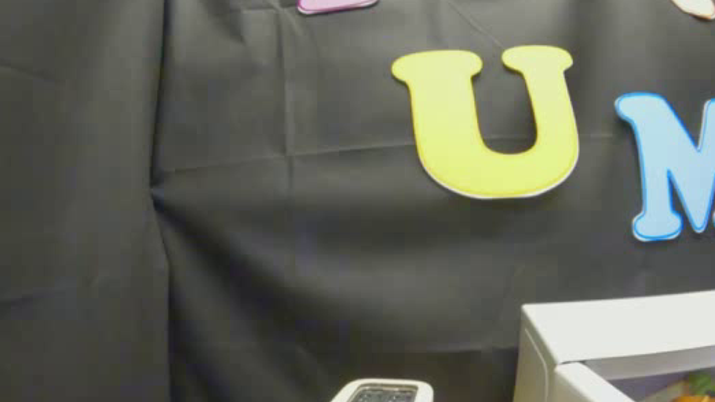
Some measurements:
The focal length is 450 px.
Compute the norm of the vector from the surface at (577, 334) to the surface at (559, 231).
30.4 cm
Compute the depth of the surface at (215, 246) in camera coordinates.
82.9 cm
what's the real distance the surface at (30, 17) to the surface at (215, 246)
64.9 cm
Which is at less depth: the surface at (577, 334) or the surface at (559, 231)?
The surface at (577, 334)
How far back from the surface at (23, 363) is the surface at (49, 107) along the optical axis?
14.3 cm
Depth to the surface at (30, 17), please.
58.0 cm
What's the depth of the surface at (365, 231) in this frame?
78.1 cm
